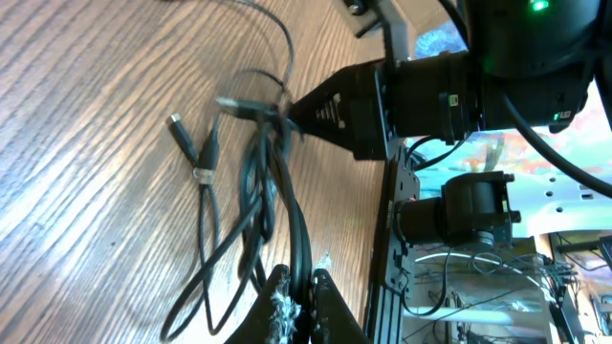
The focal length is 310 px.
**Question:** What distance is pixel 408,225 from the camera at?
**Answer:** ~42.1 cm

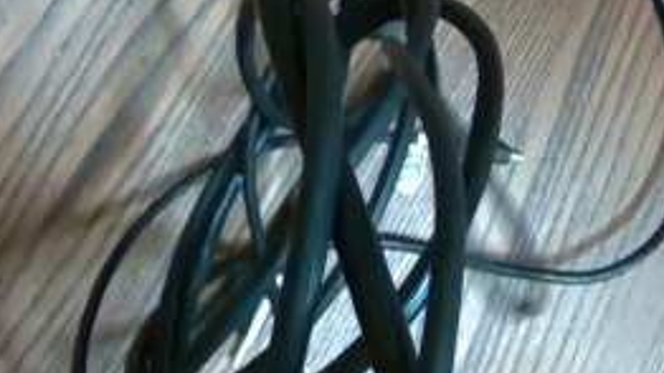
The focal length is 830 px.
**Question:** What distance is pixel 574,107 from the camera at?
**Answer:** ~30.4 cm

